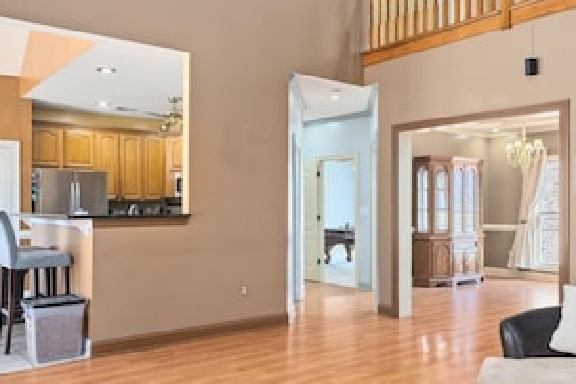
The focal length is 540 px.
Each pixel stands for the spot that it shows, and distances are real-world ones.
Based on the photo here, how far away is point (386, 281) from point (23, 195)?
4.71 meters

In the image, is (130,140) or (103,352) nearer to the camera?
(103,352)

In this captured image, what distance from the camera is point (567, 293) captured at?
299 cm

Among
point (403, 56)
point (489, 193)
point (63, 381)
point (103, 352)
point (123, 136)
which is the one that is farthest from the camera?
point (489, 193)

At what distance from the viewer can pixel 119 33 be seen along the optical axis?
456 cm

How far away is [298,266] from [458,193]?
3475mm

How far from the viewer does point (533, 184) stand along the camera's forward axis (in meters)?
9.63

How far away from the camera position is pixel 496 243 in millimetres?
10214

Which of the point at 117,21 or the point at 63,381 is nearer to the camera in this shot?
the point at 63,381

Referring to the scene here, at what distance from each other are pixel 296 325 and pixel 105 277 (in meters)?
2.07

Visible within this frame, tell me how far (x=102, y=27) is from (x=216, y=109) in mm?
1249

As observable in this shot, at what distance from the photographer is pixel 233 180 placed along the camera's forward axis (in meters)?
5.28

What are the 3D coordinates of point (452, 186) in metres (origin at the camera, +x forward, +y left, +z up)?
(8.91, -2.64, 0.08)

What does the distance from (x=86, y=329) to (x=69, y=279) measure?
67cm

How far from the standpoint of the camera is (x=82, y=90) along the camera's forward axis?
6.49 m

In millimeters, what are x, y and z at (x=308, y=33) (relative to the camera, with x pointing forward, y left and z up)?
(5943, -200, 1700)

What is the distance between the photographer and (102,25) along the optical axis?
447 cm

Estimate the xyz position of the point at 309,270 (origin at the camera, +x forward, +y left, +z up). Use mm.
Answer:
(8972, -342, -1306)

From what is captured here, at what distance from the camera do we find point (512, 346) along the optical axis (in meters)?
2.87

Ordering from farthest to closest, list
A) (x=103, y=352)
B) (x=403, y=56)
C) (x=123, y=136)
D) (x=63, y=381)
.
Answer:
(x=123, y=136), (x=403, y=56), (x=103, y=352), (x=63, y=381)

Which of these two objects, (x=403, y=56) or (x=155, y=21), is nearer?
(x=155, y=21)

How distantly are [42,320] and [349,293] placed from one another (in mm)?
4514

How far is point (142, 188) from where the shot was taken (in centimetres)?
875
